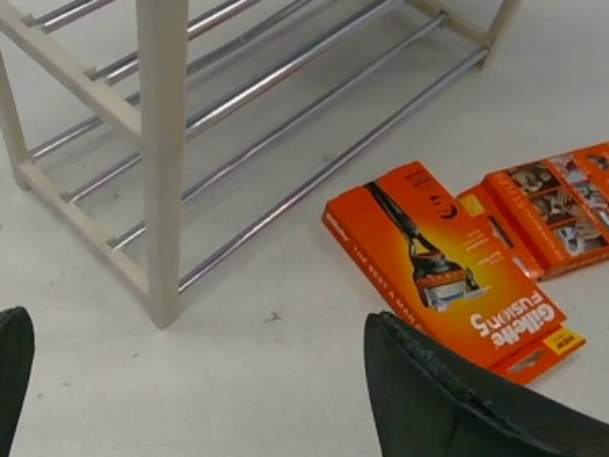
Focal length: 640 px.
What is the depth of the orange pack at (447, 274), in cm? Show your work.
Physical size: about 19.0 cm
Endpoints: (372, 183), (533, 378)
Size in pixels = sqrt((533 - 372)^2 + (378 - 183)^2) = 253 px
Depth = focal length * physical size / size in pixels = 640 * 19.0 / 253 = 48.1 cm
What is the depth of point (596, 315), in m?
0.501
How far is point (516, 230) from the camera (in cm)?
52.3
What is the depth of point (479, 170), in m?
0.581
